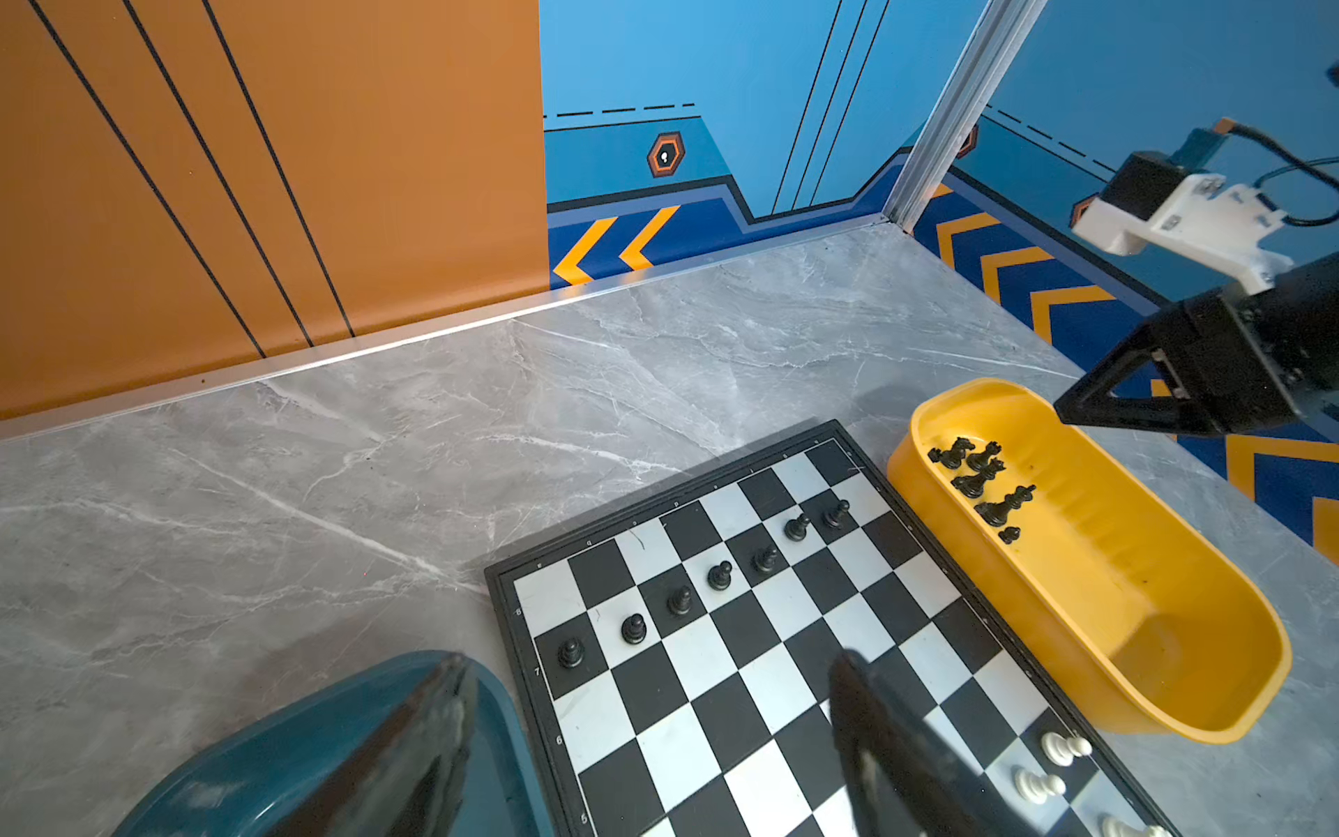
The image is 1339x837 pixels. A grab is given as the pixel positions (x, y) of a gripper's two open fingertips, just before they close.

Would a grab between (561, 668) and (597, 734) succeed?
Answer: No

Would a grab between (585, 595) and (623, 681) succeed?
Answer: No

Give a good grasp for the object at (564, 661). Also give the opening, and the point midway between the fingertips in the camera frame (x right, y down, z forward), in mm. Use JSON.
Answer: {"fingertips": [[563, 624], [583, 687]], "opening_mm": 35, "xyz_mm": [-48, 136, 280]}

